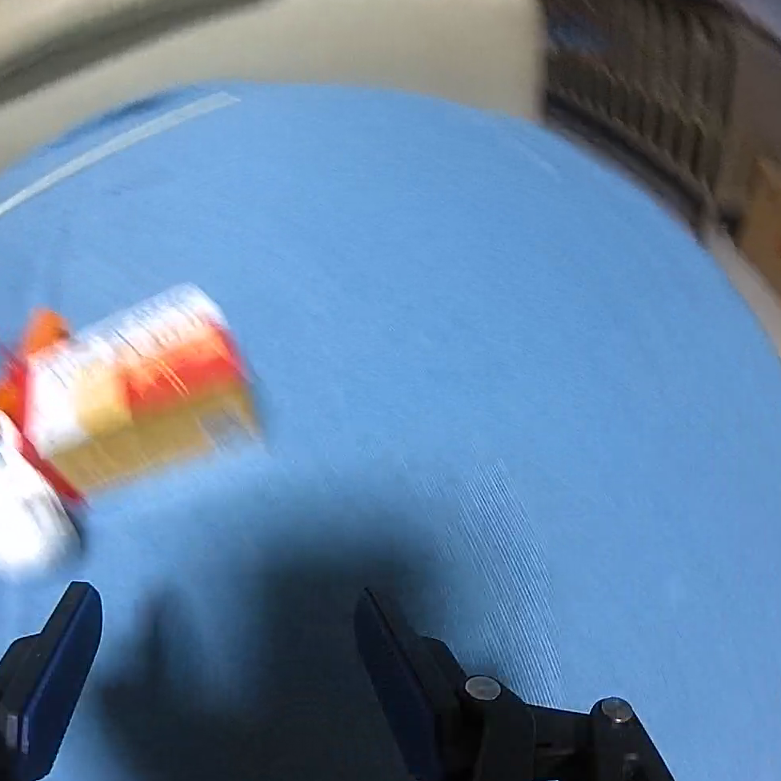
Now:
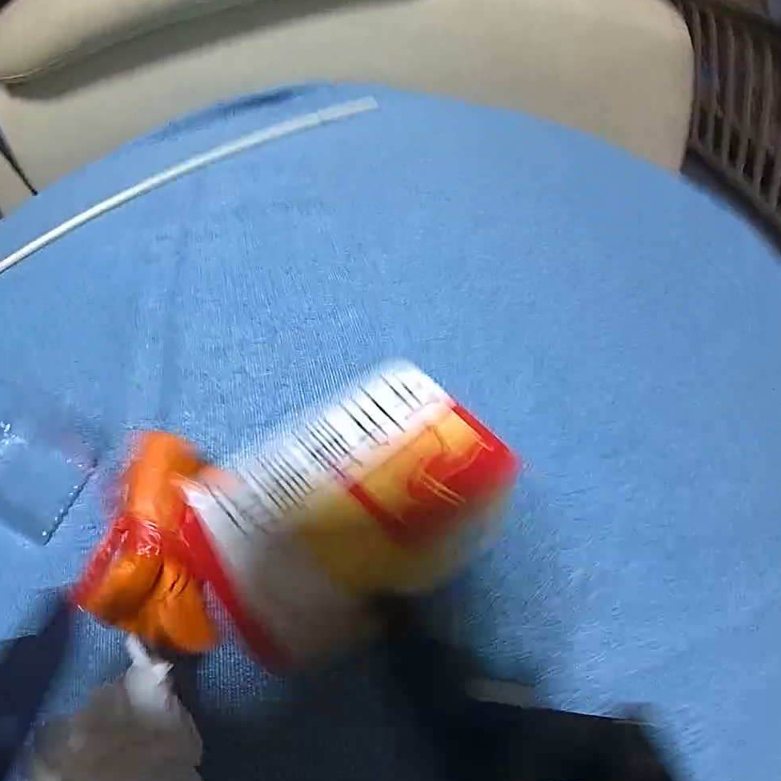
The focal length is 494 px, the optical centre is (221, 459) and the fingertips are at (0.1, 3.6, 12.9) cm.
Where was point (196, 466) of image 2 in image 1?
[59, 333]
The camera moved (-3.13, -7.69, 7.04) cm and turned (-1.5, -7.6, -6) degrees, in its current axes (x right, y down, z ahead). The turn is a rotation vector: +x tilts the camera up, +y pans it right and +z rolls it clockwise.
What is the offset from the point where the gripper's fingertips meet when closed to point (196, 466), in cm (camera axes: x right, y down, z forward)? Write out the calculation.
Same point in image 1: (59, 333)
Lens distortion: small
Corrected for the turn = (59, 333) rotated by (1.5, 7.6, 6) degrees = (142, 311)
Parallax in y = 311 - 466 = -155 px
Pixels from centre = 311 - 459 = -148 px
Depth = (focal length * move down - pixels from centre * move ahead) / parallax = (494 * (-7.69) - (-148) * 7.04) / (-155) = (-3798.86 - (-1041.92)) / (-155) = -2756.94 / (-155) = 17.8 cm
Right of the camera = (x - centre x) * depth / focal length = (196 - 221) * 17.8 / 494 = -0.9 cm
Down from the camera = (y - centre y) * depth / focal length = (466 - 459) * 17.8 / 494 = 0.3 cm
From the fingertips = (right, down, depth) - fingertips = (-0.9, 0.3, 17.8) - (0.1, 3.6, 12.9) = (-1.0, -3.3, 4.9) cm
If I closed now, would that point be between the fingertips? no
